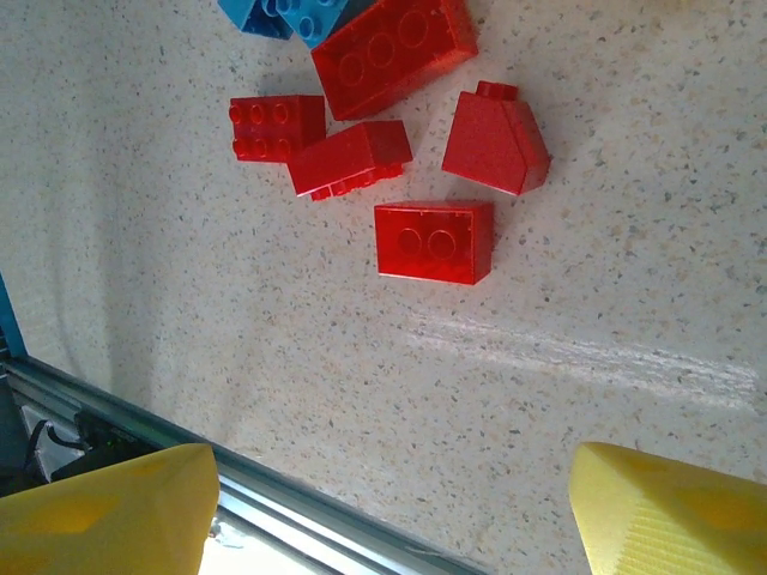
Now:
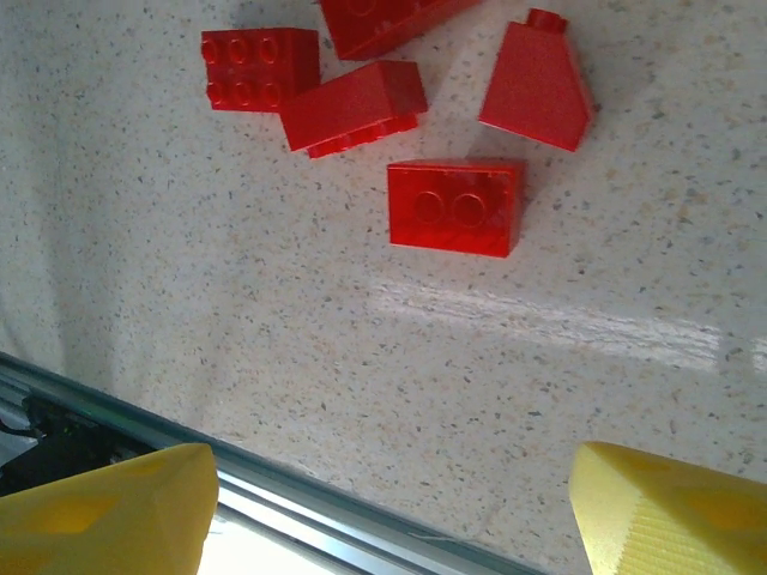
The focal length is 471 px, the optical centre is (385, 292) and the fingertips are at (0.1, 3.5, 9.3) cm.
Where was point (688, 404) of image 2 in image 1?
[649, 423]
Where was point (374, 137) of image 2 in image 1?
[364, 183]
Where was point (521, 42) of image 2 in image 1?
[472, 108]
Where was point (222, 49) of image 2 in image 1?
[245, 112]
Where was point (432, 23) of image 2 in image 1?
[412, 89]
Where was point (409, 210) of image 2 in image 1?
[393, 244]
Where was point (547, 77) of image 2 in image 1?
[494, 134]
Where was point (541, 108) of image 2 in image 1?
[490, 160]
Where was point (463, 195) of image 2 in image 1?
[436, 231]
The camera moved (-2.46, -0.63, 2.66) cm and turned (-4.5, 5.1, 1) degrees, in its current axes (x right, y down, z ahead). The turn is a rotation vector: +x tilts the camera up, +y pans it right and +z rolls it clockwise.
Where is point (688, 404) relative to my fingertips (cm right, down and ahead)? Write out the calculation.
Same point in image 1: (649, 423)
Lens distortion: small
With the camera's turn undone = (649, 423) rotated by (4.5, -5.1, -1) degrees = (594, 375)
Shift in x = 594 - 688 = -94 px
Pixels from centre = 594 - 385 = 209 px
Depth = (focal length * move right - pixels from centre * move ahead) / shift = (471 * (-2.46) - 209 * 2.66) / (-94) = (-1158.66 - 555.94) / (-94) = -1714.6 / (-94) = 18.2 cm
Right of the camera = (x - centre x) * depth / focal length = (688 - 385) * 18.2 / 471 = 11.7 cm
Down from the camera = (y - centre y) * depth / focal length = (404 - 292) * 18.2 / 471 = 4.3 cm
From the fingertips = (right, down, depth) - fingertips = (11.7, 4.3, 18.2) - (0.1, 3.5, 9.3) = (11.6, 0.8, 8.9) cm
Between the fingers? no
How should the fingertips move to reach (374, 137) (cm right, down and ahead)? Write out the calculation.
Same point in image 1: (364, 183)
Lens distortion: small
With the camera's turn undone = (364, 183) rotated by (4.5, -5.1, -1) degrees = (318, 143)
Shift in x = 318 - 374 = -56 px
Pixels from centre = 318 - 385 = -67 px
Depth = (focal length * move right - pixels from centre * move ahead) / shift = (471 * (-2.46) - (-67) * 2.66) / (-56) = (-1158.66 - (-178.22)) / (-56) = -980.44 / (-56) = 17.5 cm
Right of the camera = (x - centre x) * depth / focal length = (374 - 385) * 17.5 / 471 = -0.4 cm
Down from the camera = (y - centre y) * depth / focal length = (137 - 292) * 17.5 / 471 = -5.8 cm
From the fingertips = (right, down, depth) - fingertips = (-0.4, -5.8, 17.5) - (0.1, 3.5, 9.3) = (-0.5, -9.3, 8.2) cm
Between the fingers? no
